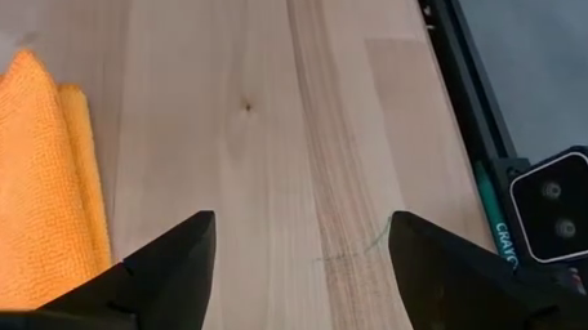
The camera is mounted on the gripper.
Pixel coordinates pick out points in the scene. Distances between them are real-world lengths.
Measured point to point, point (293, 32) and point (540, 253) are 18 cm apart.
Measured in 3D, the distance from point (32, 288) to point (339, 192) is 14 cm.
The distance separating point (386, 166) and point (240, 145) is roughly 8 cm.
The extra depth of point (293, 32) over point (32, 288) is 10 cm.
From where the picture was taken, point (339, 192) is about 22 cm away.
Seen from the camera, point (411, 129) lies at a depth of 24 cm.
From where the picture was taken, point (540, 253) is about 20 cm away.
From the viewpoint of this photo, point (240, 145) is 21 cm away.
